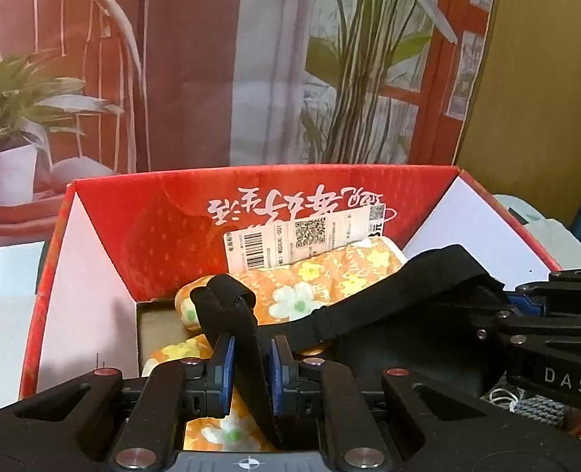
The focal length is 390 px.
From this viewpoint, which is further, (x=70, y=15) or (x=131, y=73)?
(x=131, y=73)

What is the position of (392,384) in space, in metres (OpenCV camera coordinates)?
(0.024, 0.034, 0.082)

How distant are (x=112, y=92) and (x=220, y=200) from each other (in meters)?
0.262

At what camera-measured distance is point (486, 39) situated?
0.493m

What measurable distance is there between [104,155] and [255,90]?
209 millimetres

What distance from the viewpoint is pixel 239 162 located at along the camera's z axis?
51.8 cm

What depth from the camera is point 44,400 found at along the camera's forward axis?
0.219ft

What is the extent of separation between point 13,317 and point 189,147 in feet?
1.006

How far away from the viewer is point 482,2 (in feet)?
1.481

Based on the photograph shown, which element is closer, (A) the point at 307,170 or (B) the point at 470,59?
(A) the point at 307,170

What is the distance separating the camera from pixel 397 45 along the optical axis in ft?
1.546

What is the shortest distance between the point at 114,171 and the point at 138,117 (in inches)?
3.31

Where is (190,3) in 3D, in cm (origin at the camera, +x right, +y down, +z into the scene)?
(-10.5, -26.3, 36.5)

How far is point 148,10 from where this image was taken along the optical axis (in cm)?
35.3

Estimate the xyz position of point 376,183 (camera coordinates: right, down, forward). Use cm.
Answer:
(6.5, -3.9, 28.1)

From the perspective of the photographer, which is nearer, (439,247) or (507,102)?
(439,247)

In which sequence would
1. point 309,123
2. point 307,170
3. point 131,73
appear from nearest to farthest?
point 307,170 < point 131,73 < point 309,123

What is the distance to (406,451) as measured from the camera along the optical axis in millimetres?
69

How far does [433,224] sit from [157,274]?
22.7 cm

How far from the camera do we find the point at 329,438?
0.064 m

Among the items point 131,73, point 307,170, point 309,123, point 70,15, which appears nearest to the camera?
point 307,170

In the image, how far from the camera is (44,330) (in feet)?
0.436

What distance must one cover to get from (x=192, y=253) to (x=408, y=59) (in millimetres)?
417
